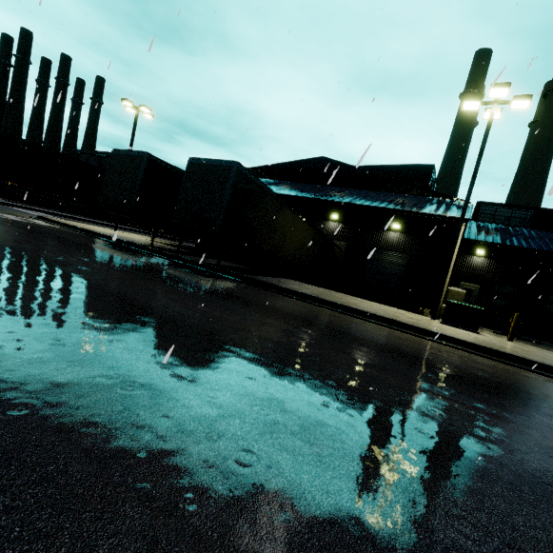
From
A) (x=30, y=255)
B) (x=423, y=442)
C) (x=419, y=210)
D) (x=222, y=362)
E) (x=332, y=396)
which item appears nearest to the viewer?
(x=423, y=442)

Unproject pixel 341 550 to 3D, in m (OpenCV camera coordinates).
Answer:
(0.36, 1.51, 1.62)

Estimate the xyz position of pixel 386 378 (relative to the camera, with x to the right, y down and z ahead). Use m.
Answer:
(1.76, 1.62, 4.73)

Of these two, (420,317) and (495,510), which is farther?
(420,317)

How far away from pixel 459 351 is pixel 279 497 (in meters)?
8.62

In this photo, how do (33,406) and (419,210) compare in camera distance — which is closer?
(33,406)

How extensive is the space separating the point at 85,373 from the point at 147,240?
73.1 feet

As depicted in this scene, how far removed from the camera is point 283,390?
3.45 meters

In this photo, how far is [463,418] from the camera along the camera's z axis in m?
3.83

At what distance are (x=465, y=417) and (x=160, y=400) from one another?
379cm

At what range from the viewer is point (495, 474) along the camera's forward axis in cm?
269

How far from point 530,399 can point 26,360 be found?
7612 millimetres

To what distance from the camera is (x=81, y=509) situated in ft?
5.07

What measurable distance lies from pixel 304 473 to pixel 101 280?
6558mm

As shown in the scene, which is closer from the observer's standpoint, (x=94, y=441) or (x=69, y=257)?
(x=94, y=441)

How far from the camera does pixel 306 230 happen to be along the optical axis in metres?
18.5

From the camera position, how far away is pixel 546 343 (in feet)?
58.7

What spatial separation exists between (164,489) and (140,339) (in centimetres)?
255

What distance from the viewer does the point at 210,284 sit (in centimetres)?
1044

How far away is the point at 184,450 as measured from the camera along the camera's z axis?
83.8 inches

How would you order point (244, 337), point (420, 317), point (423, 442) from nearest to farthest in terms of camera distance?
1. point (423, 442)
2. point (244, 337)
3. point (420, 317)

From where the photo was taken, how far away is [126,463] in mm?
1909

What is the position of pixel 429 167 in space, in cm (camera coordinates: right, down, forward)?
(1163, -816, 2300)
